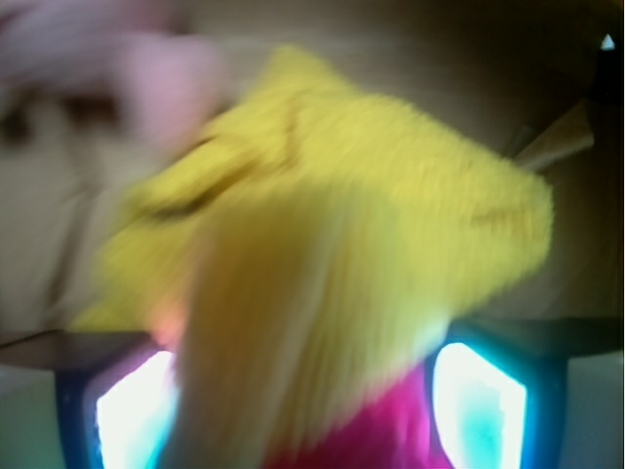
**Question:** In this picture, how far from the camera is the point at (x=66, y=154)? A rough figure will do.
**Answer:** 8cm.

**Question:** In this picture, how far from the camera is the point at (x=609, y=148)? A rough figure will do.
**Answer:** 9cm.

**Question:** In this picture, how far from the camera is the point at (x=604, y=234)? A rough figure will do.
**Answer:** 9cm.

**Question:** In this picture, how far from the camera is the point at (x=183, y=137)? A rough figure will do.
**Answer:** 8cm.

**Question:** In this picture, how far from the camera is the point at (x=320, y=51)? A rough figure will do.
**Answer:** 9cm.

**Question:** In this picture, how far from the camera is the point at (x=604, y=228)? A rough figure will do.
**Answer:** 9cm.

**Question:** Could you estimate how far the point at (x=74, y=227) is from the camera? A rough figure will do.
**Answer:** 8cm.

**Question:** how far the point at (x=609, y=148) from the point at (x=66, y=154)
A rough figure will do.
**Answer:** 16cm.

